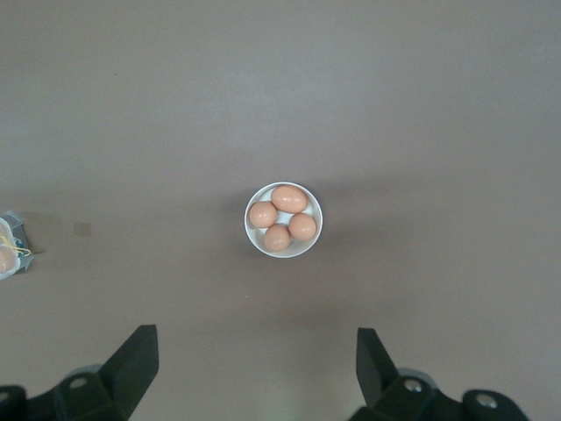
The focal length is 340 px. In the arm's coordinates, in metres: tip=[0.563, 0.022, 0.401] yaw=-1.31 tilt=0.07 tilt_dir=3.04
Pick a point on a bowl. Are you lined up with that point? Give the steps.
Bowl: at (252, 235)
Where the gripper would land: (279, 207)
Offset right in the image ≈ -0.044 m
Offset up in the image ≈ -0.044 m
Image right, in the arm's axes = (cos(yaw), sin(yaw)) = (cos(-1.31), sin(-1.31)) = (0.258, -0.966)
Image up, in the arm's axes = (-sin(yaw), cos(yaw)) = (0.966, 0.258)
Move = offset right × image right + offset up × image up = -0.044 × (0.258, -0.966) + (-0.044) × (0.966, 0.258) = (-0.054, 0.031) m
Goal = tip + move = (0.563, 0.022) + (-0.054, 0.031) = (0.509, 0.053) m
Length of the move = √((-0.054)² + 0.031²) = 0.062 m
Lined up (within 0.02 m)? 0.062 ≥ 0.02, so no
